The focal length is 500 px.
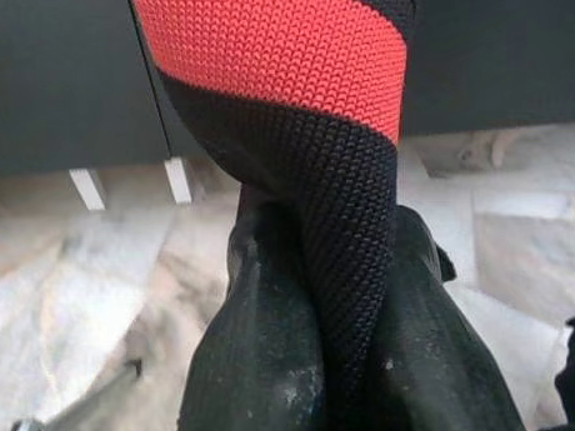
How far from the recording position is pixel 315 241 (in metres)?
0.064

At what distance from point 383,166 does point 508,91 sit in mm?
855

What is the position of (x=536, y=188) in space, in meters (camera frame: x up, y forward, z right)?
(0.058, 1.054, 0.526)

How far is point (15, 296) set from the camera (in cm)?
91.5

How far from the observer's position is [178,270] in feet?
3.117

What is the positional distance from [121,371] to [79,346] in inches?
5.26

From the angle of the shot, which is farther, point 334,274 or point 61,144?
point 61,144

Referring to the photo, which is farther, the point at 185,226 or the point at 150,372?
the point at 185,226

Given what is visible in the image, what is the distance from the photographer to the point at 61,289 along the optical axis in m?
0.925

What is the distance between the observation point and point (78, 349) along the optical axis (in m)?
0.847

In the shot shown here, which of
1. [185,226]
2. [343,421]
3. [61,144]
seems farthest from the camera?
[185,226]

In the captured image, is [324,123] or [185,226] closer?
[324,123]

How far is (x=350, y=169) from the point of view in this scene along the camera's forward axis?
62 millimetres

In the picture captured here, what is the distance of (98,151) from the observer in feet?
2.664

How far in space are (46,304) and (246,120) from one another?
95.6 centimetres

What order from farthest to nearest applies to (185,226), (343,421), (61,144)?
(185,226) > (61,144) > (343,421)

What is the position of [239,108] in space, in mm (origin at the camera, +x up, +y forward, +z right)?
(14, 65, -6)

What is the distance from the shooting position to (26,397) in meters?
0.801

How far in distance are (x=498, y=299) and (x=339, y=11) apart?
3.012ft

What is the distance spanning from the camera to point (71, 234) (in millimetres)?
1008

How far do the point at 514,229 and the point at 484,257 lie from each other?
101mm

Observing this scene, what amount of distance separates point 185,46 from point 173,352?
839 mm

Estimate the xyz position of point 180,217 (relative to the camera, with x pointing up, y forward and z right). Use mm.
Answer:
(-5, 1032, -219)
